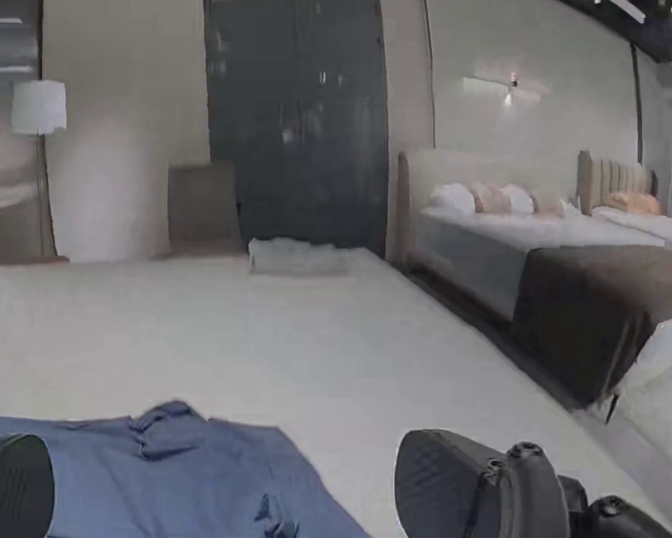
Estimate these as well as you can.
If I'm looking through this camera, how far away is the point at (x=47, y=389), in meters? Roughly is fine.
0.43 meters
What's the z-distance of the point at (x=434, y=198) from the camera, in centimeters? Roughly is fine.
285 centimeters
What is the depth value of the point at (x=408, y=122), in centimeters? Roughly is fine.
296 centimeters
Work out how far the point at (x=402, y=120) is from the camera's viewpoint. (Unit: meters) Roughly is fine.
2.94 meters
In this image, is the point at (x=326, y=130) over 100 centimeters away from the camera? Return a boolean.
true
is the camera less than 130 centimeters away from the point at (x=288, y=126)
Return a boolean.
false
